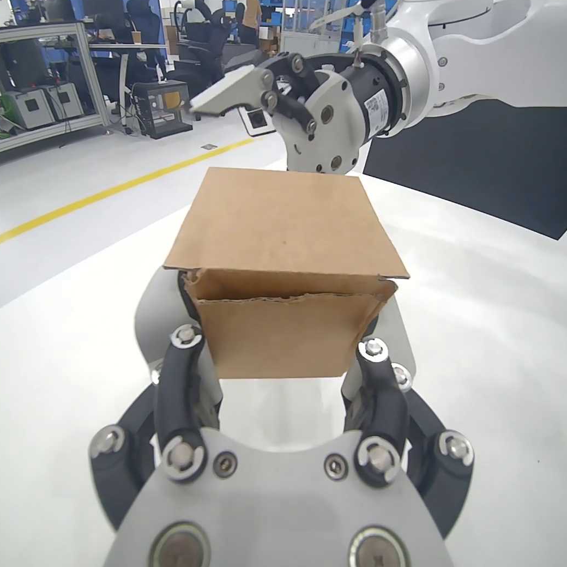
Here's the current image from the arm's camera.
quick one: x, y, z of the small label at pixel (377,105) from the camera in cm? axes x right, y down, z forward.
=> (7.3, -13.4, 19.1)
